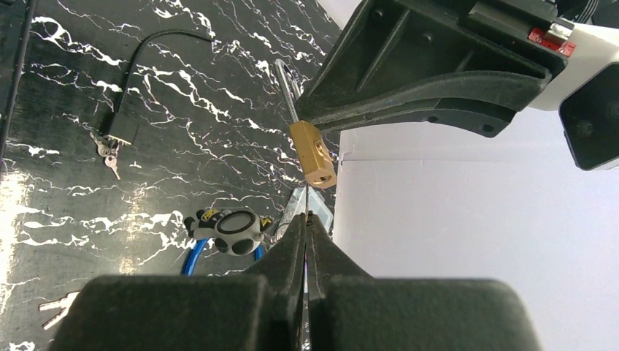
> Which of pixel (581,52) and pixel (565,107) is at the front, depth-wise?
Pixel (581,52).
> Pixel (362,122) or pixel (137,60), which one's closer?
Pixel (362,122).
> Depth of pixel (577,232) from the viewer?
620 mm.
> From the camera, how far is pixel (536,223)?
657 mm.
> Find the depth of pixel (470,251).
716 mm.
